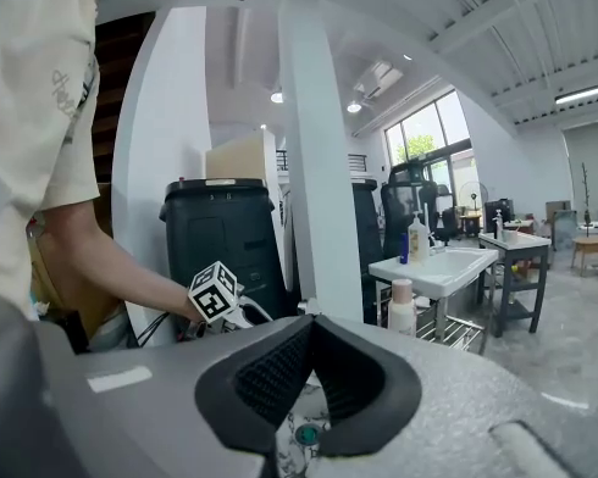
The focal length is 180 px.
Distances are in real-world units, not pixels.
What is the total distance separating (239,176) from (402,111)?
6.295 metres

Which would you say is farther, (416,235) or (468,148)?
(468,148)

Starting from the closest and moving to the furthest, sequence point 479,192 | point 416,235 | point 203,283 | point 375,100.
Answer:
point 203,283 → point 416,235 → point 479,192 → point 375,100

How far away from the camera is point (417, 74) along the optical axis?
3515 mm

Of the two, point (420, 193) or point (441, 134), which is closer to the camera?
point (420, 193)

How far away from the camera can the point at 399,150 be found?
18.726ft

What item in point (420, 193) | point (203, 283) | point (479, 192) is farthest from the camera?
point (479, 192)

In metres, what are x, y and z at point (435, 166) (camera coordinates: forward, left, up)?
(4.568, -4.152, 2.212)

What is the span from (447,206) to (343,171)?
2854 mm

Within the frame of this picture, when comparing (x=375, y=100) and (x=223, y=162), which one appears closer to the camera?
(x=223, y=162)

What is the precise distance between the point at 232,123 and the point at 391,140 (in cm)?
567.6

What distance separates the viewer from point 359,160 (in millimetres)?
6594

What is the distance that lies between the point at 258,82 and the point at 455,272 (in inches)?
258.92

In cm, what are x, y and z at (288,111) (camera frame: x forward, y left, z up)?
(73.0, 5.5, 57.3)

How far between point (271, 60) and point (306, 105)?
5352 mm

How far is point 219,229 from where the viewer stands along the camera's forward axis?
0.809 metres

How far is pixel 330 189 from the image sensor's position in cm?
68.4

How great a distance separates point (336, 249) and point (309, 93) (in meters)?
0.656

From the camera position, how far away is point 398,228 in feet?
4.053

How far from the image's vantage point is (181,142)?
141.5 centimetres

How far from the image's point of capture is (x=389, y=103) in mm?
4792

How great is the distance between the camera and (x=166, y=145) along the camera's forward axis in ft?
3.547

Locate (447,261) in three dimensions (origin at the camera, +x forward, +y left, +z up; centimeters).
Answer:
(87.2, -84.5, -14.0)
